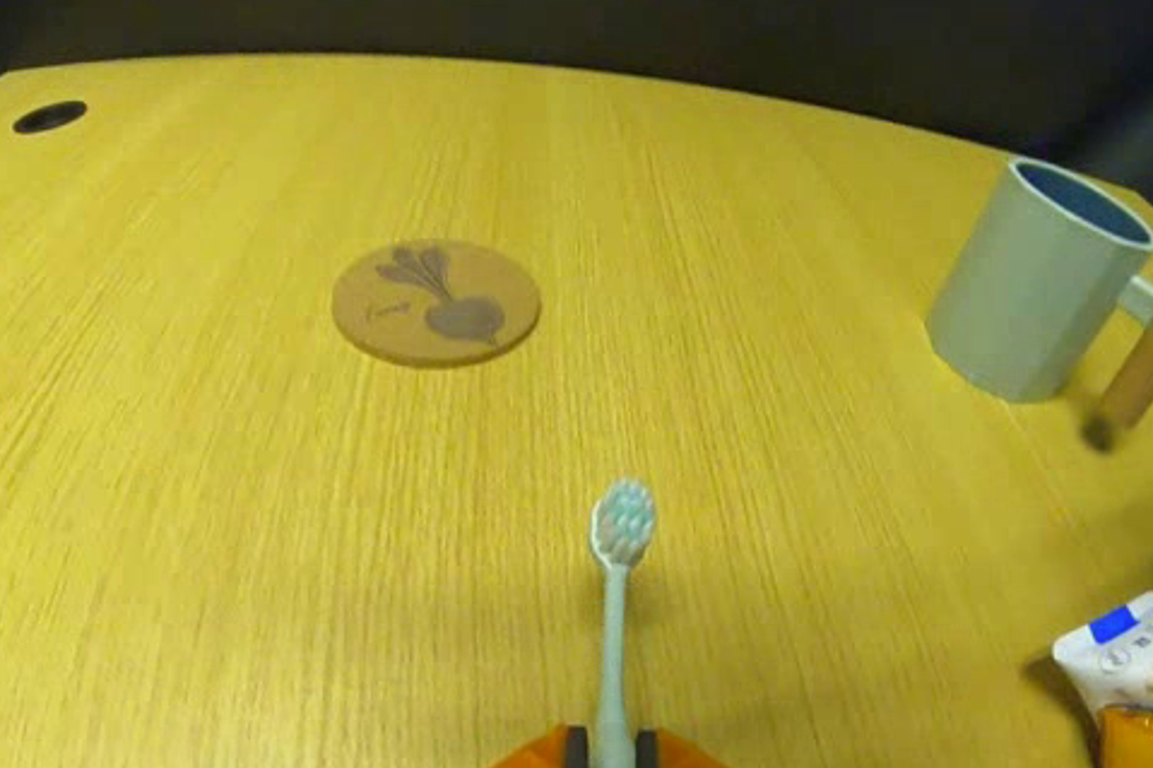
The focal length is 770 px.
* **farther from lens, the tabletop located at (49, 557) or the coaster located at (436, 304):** The coaster
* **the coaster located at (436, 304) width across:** 8 cm
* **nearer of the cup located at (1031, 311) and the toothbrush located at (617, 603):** The toothbrush
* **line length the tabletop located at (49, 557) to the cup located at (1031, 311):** 35 cm
